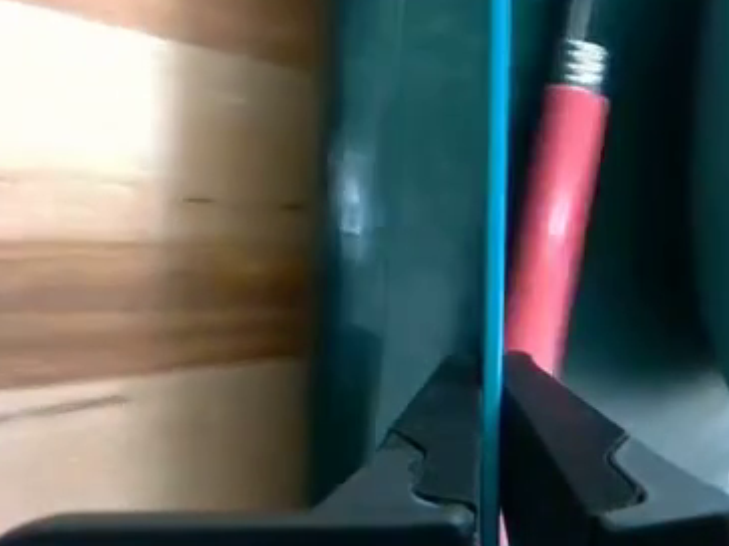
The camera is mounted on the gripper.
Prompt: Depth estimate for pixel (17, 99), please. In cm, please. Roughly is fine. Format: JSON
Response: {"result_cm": 8}

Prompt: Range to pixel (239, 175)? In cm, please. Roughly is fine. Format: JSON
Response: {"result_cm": 9}

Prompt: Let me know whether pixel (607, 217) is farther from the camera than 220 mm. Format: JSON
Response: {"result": false}

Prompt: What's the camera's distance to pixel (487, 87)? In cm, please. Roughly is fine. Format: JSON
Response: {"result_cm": 12}

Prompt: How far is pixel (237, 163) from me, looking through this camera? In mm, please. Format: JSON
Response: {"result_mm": 92}

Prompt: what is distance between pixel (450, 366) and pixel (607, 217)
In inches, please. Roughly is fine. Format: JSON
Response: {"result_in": 3}

